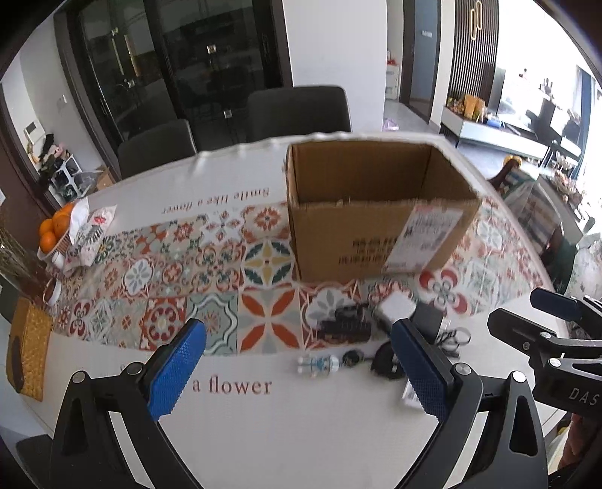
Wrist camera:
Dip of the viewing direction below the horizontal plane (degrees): 52
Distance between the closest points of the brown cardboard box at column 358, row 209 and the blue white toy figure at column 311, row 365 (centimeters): 10.7
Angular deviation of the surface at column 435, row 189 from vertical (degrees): 1
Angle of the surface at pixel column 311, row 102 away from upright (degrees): 26
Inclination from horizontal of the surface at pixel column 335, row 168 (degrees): 87
